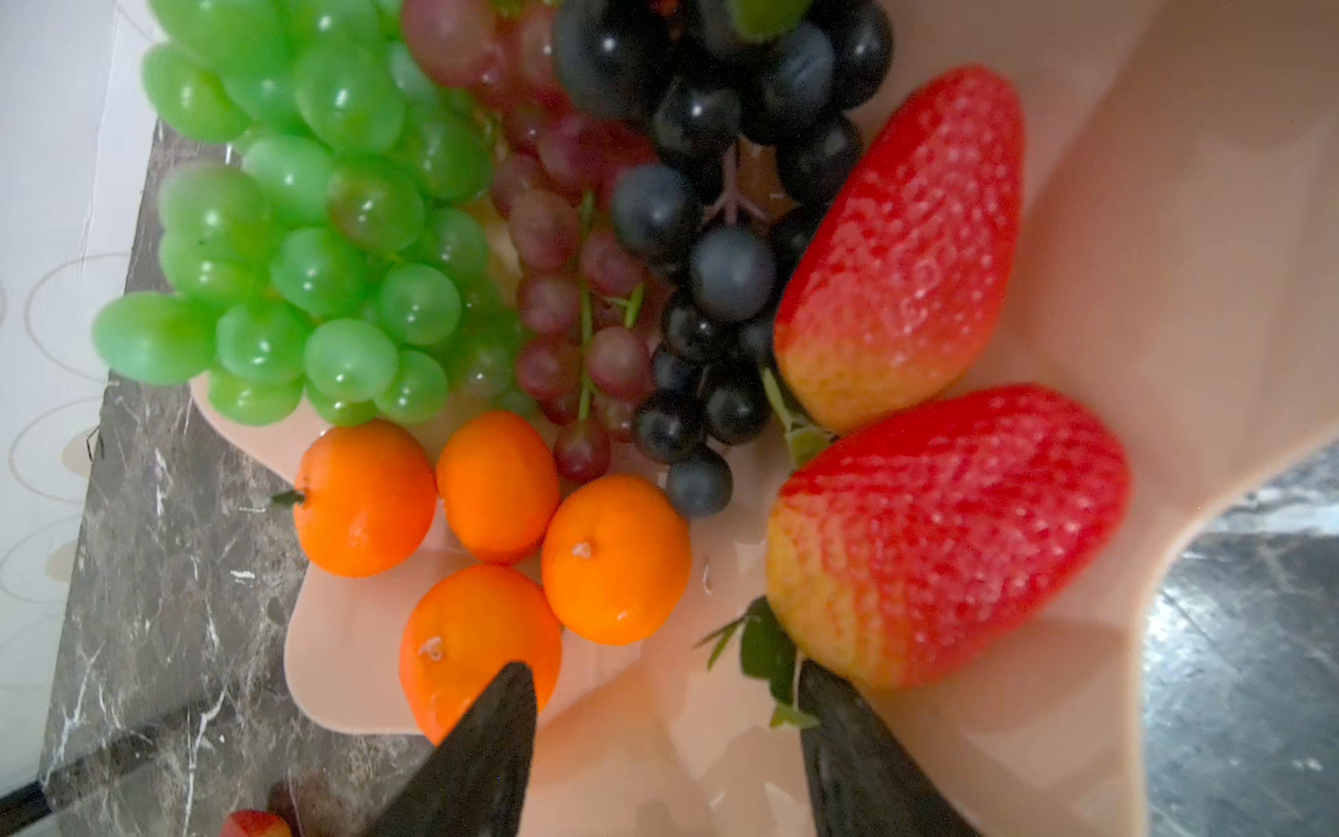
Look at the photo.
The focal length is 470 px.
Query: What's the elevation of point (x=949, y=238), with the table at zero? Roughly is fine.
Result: 6 cm
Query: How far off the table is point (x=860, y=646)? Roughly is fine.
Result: 6 cm
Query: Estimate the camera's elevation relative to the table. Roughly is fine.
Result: 14 cm
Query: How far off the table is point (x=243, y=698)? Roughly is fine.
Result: 0 cm
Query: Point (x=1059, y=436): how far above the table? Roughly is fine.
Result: 5 cm
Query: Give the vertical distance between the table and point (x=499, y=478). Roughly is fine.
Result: 5 cm
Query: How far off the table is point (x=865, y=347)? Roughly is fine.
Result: 6 cm
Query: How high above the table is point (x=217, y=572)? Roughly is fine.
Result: 0 cm
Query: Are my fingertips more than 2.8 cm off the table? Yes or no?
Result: yes
